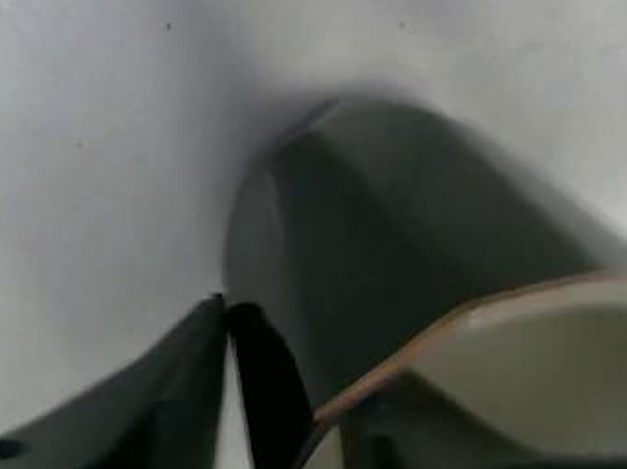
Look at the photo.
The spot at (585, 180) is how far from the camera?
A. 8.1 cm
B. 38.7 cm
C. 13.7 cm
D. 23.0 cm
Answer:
D
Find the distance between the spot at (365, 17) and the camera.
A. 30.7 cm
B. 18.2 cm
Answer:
B
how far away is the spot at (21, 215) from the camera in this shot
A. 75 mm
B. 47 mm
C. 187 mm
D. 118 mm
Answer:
C
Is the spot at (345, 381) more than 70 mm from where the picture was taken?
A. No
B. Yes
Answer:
B
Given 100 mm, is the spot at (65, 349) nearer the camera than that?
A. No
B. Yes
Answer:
A
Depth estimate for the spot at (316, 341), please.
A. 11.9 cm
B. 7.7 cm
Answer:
A
